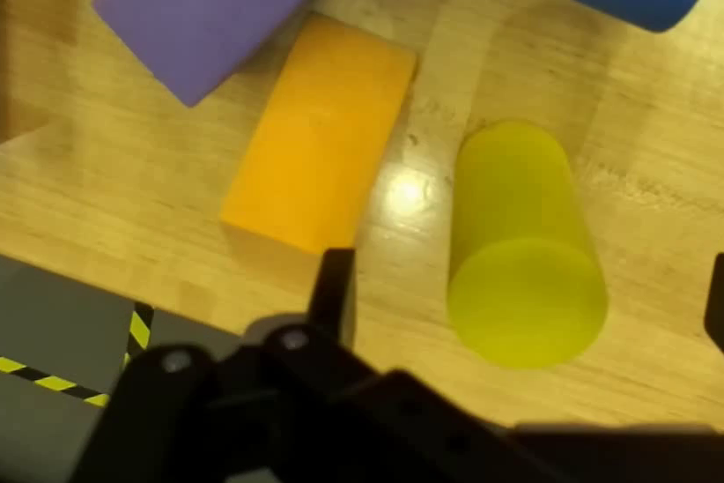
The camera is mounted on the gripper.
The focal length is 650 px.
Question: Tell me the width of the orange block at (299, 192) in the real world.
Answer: I'd put it at 0.035 metres.

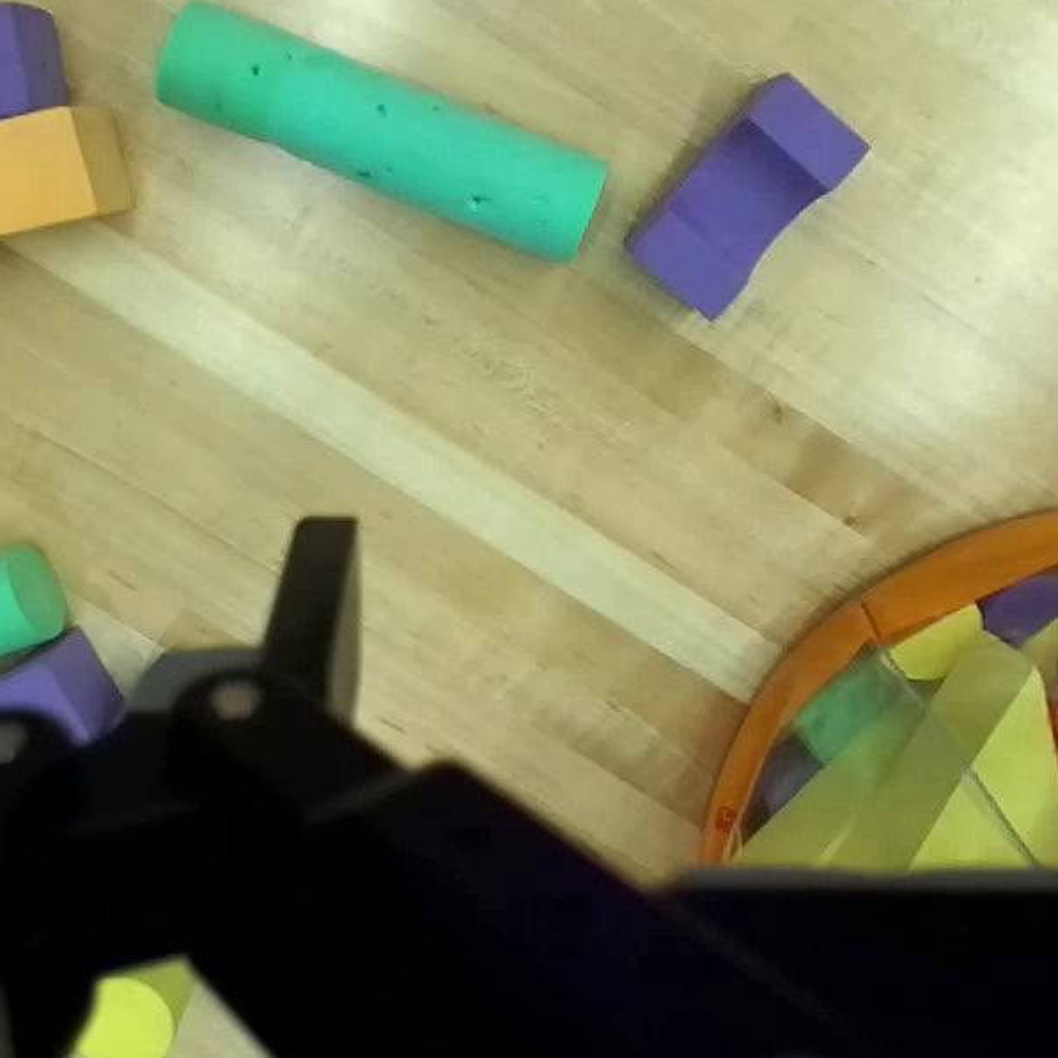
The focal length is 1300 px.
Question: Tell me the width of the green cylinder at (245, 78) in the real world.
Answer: I'd put it at 0.037 metres.

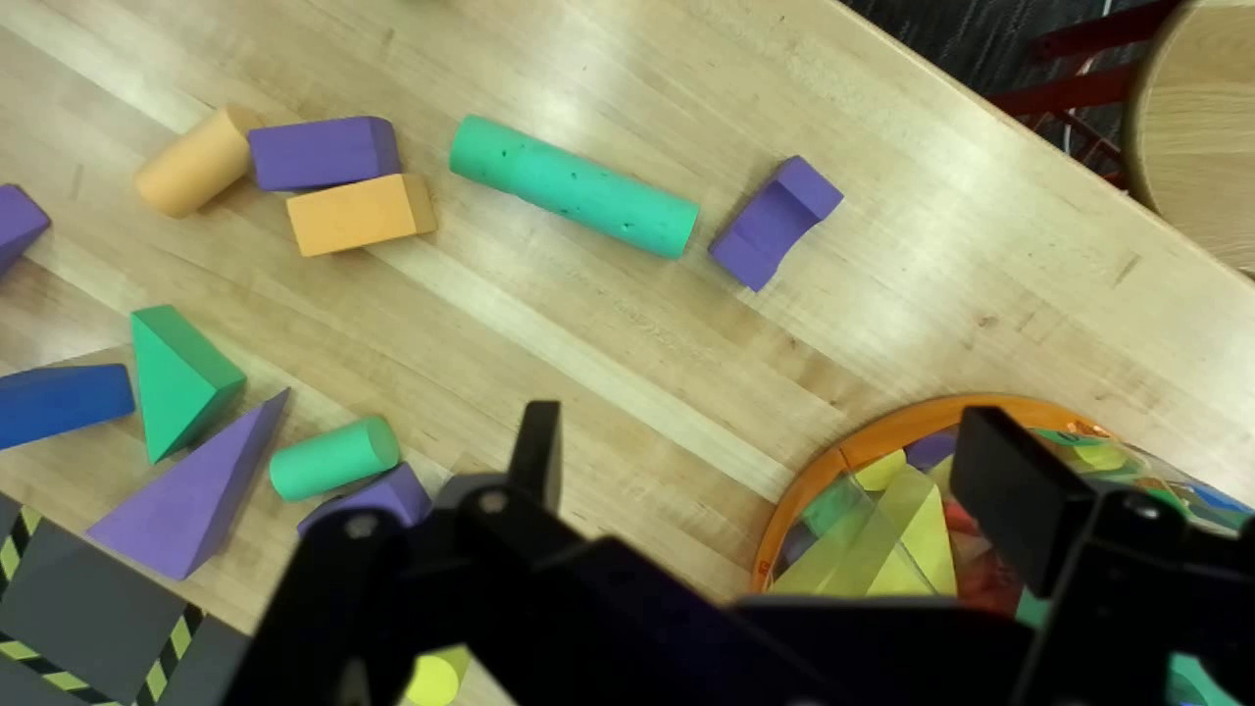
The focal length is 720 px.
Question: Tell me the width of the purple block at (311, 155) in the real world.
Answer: I'd put it at 0.038 metres.

